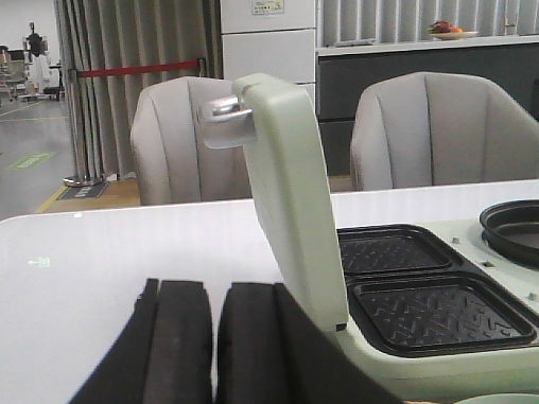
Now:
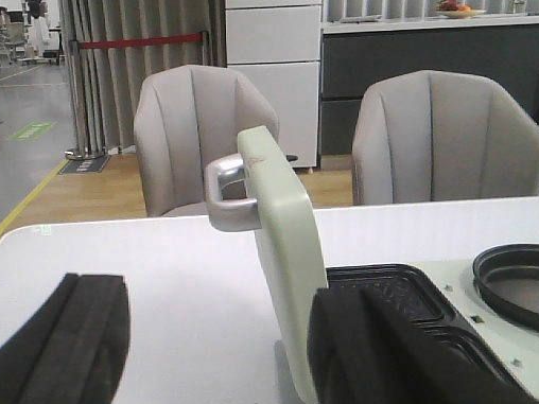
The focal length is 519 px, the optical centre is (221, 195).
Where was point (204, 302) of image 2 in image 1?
[201, 274]
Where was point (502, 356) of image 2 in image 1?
[516, 293]
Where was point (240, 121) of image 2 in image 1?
hidden
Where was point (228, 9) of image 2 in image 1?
[225, 33]
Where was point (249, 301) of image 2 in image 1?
[249, 271]
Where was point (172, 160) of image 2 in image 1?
[170, 170]
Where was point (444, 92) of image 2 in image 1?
[440, 91]
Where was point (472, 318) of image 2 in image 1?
[482, 264]
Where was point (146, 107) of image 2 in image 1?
[143, 116]
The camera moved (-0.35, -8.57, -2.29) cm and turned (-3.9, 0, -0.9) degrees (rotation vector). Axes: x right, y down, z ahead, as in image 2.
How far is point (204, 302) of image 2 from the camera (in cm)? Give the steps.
Match in image 1: (201, 274)
Lens distortion: small
Without the rotation = (201, 274) rotated by (3.9, 0, 0.9) degrees = (200, 238)
Shift in y = 238 − 302 = -64 px
Pixels from centre = 238 − 195 = 43 px
Depth = (focal length × move down − pixels from centre × move ahead) / shift = (519 × (-8.57) − 43 × (-2.29)) / (-64) = (-4447.83 − (-98.47)) / (-64) = -4349.36 / (-64) = 68.0 cm
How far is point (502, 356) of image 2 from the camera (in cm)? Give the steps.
Match in image 1: (516, 293)
Lens distortion: small
Without the rotation = (516, 293) rotated by (3.9, 0, 0.9) degrees = (512, 261)
Shift in y = 261 − 356 = -95 px
Pixels from centre = 261 − 195 = 66 px
Depth = (focal length × move down − pixels from centre × move ahead) / shift = (519 × (-8.57) − 66 × (-2.29)) / (-95) = (-4447.83 − (-151.14)) / (-95) = -4296.69 / (-95) = 45.2 cm
